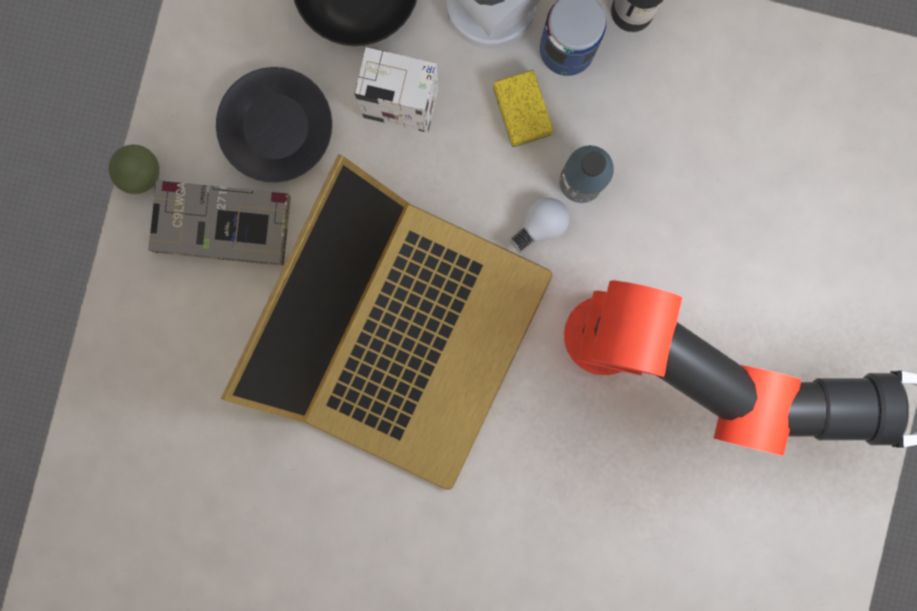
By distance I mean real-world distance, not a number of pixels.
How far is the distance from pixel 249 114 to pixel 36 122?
81.4 cm

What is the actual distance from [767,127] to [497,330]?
466mm

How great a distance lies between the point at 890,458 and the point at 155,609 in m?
1.017

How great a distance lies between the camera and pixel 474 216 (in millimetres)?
1730

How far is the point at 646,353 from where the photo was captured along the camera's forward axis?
134.3 centimetres

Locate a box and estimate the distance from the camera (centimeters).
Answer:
(220, 222), 169.2 centimeters

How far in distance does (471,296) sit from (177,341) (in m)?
0.405

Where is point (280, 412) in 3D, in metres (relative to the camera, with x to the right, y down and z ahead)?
(-0.231, 0.140, 1.641)

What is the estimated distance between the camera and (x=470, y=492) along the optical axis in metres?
1.713

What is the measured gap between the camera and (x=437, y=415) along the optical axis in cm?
170.6

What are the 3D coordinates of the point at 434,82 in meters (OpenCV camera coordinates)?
(-0.031, -0.285, 1.614)

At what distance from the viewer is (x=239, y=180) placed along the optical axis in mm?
1731

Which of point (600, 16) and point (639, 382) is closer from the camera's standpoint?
point (600, 16)

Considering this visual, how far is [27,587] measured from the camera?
1706mm

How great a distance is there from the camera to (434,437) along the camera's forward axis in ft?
5.592

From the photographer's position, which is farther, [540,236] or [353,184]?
[540,236]

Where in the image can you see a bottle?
(586, 174)

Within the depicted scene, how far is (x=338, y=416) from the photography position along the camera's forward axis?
170.5 centimetres
